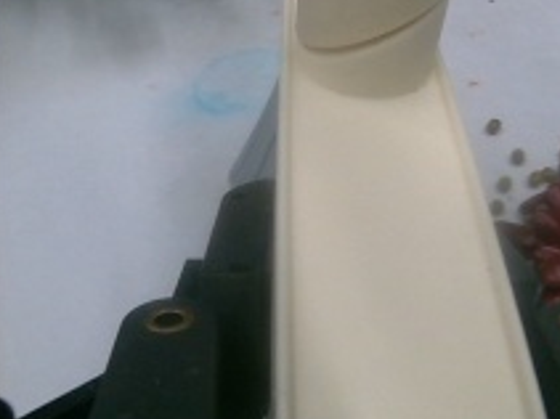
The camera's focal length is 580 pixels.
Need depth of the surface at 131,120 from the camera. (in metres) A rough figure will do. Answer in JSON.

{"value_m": 0.23}

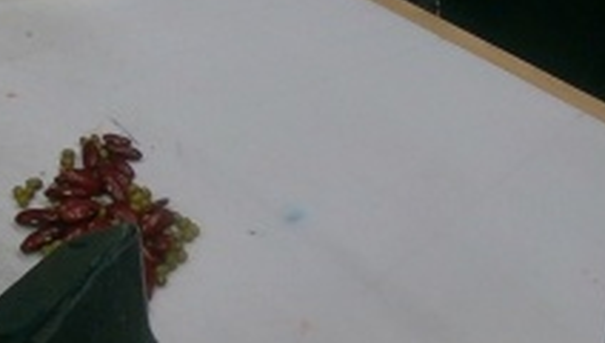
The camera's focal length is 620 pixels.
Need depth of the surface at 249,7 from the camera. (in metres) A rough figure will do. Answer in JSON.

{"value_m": 0.44}

